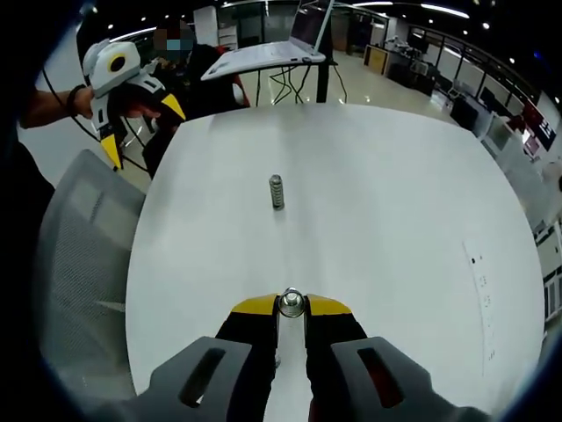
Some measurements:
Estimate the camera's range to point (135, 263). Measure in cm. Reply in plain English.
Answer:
That's 21.2 centimeters.
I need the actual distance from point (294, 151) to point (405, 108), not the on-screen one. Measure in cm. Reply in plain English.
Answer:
Roughly 300.5 centimeters.
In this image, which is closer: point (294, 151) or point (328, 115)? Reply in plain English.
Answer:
The nearer one is point (294, 151).
